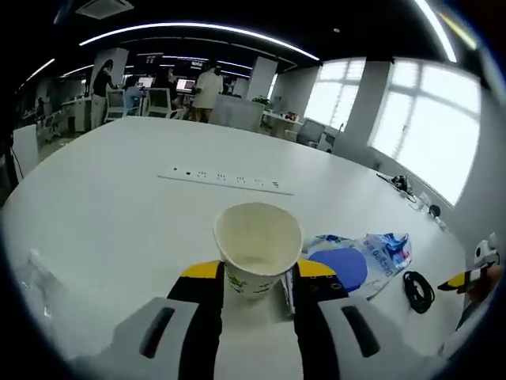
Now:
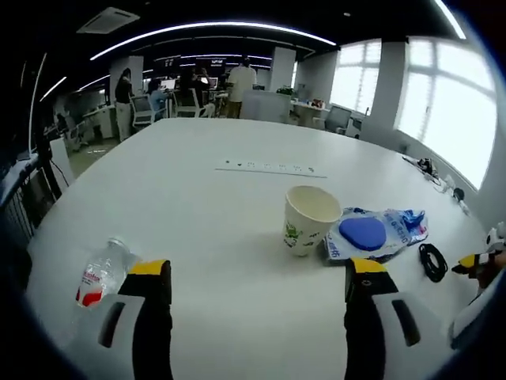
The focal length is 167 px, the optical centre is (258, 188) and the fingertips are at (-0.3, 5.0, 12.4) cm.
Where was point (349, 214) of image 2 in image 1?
[320, 244]
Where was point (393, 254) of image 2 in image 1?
[377, 292]
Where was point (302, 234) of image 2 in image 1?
[247, 284]
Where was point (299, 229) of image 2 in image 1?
[241, 279]
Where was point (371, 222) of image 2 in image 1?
[348, 253]
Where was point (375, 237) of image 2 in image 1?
[353, 273]
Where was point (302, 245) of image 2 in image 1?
[253, 292]
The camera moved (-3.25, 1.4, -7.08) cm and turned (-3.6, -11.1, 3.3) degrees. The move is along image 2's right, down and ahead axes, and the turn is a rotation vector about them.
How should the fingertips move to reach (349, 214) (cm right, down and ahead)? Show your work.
Same point in image 1: (320, 244)
Lens distortion: large, but it has little effect on this depth
Corrected for the turn = (320, 244) rotated by (3.6, 11.1, -3.3) degrees = (362, 233)
Parallax in y = 233 - 214 = 19 px
Pixels from centre = 233 - 188 = 45 px
Depth = (focal length × move down - pixels from centre × move ahead) / parallax = (167 × 1.4 - 45 × (-7.08)) / 19 = (233.8 - (-318.6)) / 19 = 552.4 / 19 = 29.1 cm
Right of the camera ≈ 17.7 cm
Down from the camera ≈ 5.3 cm
Offset = (right, down, depth) - fingertips = (17.7, 5.3, 29.1) - (-0.3, 5.0, 12.4) = (18.0, 0.3, 16.7) cm
Between the fingers? no
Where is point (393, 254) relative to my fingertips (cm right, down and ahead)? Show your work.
Same point in image 1: (377, 292)
Lens distortion: too large to triangulate
Depth by eye ≈ 20.3 cm
Right of the camera ≈ 23.5 cm
Down from the camera ≈ 11.6 cm
Offset = (right, down, depth) - fingertips = (23.5, 11.6, 20.3) - (-0.3, 5.0, 12.4) = (23.8, 6.6, 7.9) cm
Between the fingers? no
